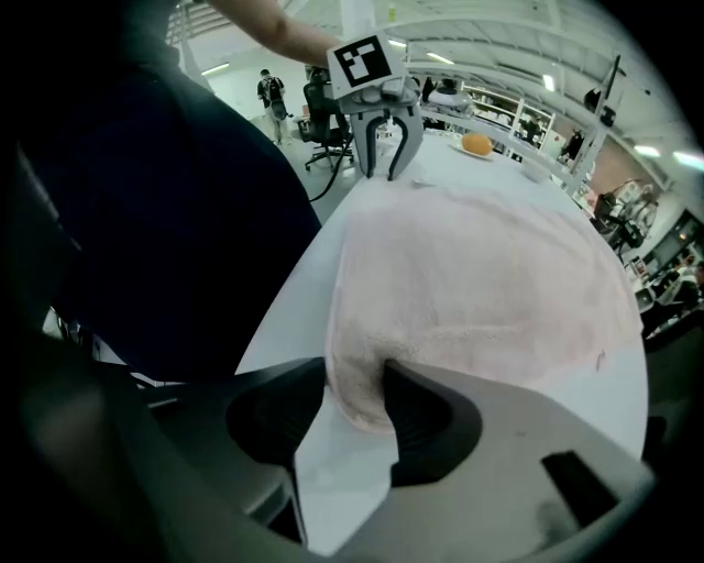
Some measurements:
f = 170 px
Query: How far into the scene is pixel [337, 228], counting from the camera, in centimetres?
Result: approx. 18.8 centimetres
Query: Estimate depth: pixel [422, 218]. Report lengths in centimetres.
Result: approx. 18.9 centimetres
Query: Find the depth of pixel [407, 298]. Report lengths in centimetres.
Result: approx. 13.4 centimetres
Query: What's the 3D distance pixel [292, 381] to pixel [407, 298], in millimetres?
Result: approx. 104 millimetres
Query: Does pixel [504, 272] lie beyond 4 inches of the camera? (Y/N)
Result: Y
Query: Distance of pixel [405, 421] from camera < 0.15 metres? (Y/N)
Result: Y
